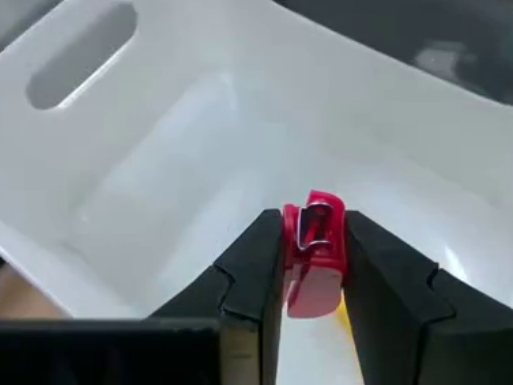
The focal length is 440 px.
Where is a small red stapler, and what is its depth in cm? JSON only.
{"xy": [313, 271], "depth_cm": 9.2}
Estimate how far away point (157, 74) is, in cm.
21.6
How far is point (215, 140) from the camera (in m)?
0.22
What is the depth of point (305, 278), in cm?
9.4
